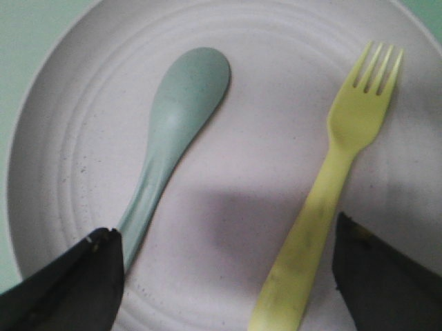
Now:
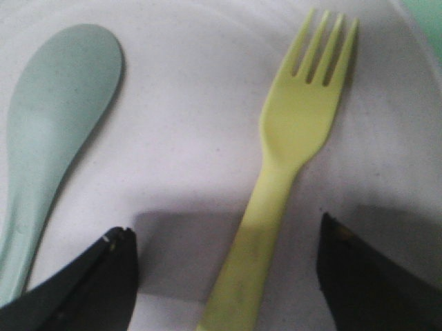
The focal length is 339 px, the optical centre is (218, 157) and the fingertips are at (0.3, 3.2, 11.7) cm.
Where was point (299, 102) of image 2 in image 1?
[358, 105]
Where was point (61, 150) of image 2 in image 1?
[186, 131]
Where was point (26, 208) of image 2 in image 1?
[157, 170]
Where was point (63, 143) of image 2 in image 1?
[189, 125]
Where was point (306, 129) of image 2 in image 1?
[363, 125]
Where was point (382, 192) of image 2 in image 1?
[419, 180]
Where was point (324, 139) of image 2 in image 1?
[376, 134]
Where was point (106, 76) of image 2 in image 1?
[219, 83]
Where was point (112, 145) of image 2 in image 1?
[218, 131]
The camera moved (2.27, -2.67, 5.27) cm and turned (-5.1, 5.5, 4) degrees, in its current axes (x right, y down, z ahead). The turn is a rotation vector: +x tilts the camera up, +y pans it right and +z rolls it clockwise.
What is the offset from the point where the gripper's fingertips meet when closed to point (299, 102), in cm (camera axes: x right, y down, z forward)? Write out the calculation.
In image 1: (358, 105)
Lens distortion: small
Without the rotation = (358, 105) rotated by (5.1, -5.5, -4) degrees = (319, 67)
Parallax in y = 67 - 102 = -35 px
Pixels from centre = 67 - 157 = -90 px
Depth = (focal length * move down - pixels from centre * move ahead) / parallax = (339 * (-2.67) - (-90) * 5.27) / (-35) = (-905.13 - (-474.3)) / (-35) = -430.83 / (-35) = 12.3 cm
Right of the camera = (x - centre x) * depth / focal length = (299 - 218) * 12.3 / 339 = 2.9 cm
Down from the camera = (y - centre y) * depth / focal length = (102 - 157) * 12.3 / 339 = -2.0 cm
Offset = (right, down, depth) - fingertips = (2.9, -2.0, 12.3) - (0.3, 3.2, 11.7) = (2.6, -5.2, 0.6) cm
Is that point where the fingertips would close? no
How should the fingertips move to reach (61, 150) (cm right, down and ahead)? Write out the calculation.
In image 1: (186, 131)
Lens distortion: small
Without the rotation = (186, 131) rotated by (5.1, -5.5, -4) degrees = (149, 103)
Parallax in x = 149 - 61 = 88 px
Pixels from centre = 149 - 218 = -69 px
Depth = (focal length * move right - pixels from centre * move ahead) / parallax = (339 * 2.27 - (-69) * 5.27) / 88 = (769.53 - (-363.63)) / 88 = 1133.16 / 88 = 12.9 cm
Right of the camera = (x - centre x) * depth / focal length = (61 - 218) * 12.9 / 339 = -6.0 cm
Down from the camera = (y - centre y) * depth / focal length = (150 - 157) * 12.9 / 339 = -0.3 cm
Offset = (right, down, depth) - fingertips = (-6.0, -0.3, 12.9) - (0.3, 3.2, 11.7) = (-6.3, -3.5, 1.2) cm
Is that point where the fingertips would close? no
